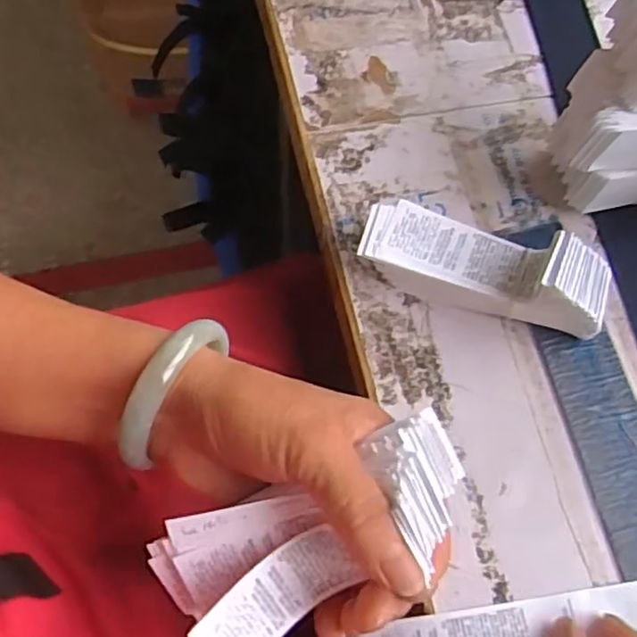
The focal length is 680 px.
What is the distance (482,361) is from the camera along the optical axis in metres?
0.345

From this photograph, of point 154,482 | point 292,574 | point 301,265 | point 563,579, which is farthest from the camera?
point 301,265

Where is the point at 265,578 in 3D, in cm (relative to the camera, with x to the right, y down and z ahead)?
(-2.0, 9.9, 25.9)

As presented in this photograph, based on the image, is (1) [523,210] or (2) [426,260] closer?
(2) [426,260]

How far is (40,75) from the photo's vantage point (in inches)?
51.96

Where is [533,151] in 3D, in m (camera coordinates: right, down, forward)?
(0.124, -0.097, 0.393)

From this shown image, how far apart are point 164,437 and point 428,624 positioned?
143 mm

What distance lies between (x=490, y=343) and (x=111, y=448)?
20.0 cm

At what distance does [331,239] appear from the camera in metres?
0.368

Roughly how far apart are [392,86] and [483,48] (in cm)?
6.6

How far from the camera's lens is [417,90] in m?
0.405

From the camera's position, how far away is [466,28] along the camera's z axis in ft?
1.387

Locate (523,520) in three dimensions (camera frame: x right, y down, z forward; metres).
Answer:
(0.096, 0.095, 0.318)

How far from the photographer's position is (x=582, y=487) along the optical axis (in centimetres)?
32.4

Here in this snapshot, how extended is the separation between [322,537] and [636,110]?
238mm

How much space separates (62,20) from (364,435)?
1.360 metres

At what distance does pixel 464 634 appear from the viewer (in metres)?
0.297

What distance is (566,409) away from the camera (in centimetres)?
33.8

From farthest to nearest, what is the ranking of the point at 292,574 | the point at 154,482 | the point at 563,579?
the point at 154,482
the point at 563,579
the point at 292,574

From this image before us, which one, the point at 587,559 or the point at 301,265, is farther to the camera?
the point at 301,265

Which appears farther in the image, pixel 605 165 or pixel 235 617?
pixel 605 165

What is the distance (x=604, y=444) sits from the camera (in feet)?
1.086

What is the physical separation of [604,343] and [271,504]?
0.197 m
